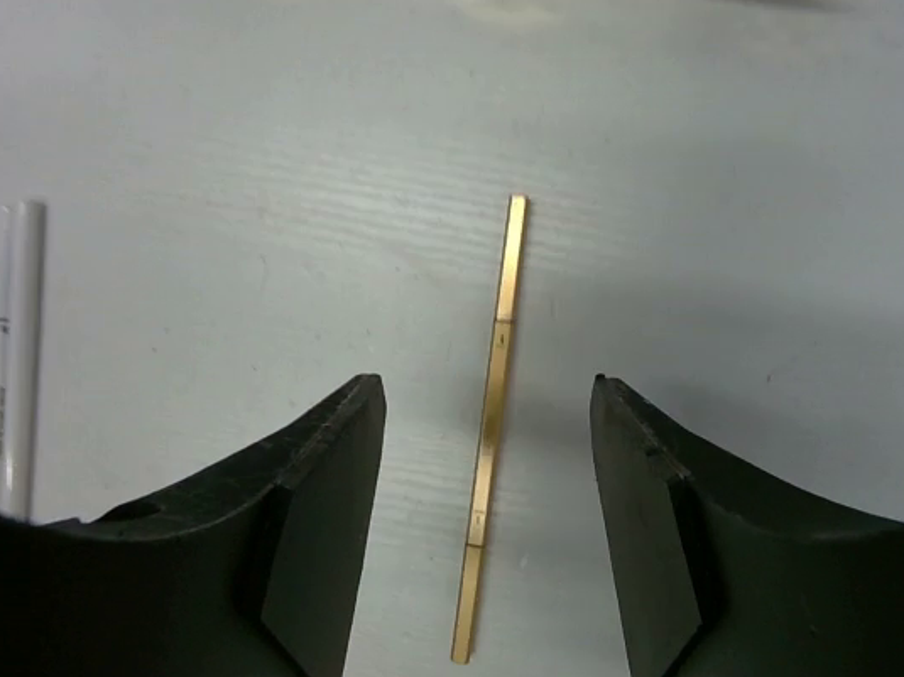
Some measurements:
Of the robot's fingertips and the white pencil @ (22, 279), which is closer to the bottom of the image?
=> The robot's fingertips
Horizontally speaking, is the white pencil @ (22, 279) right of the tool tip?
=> No
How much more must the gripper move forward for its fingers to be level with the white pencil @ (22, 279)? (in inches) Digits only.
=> 2.9
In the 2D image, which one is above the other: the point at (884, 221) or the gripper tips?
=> The point at (884, 221)
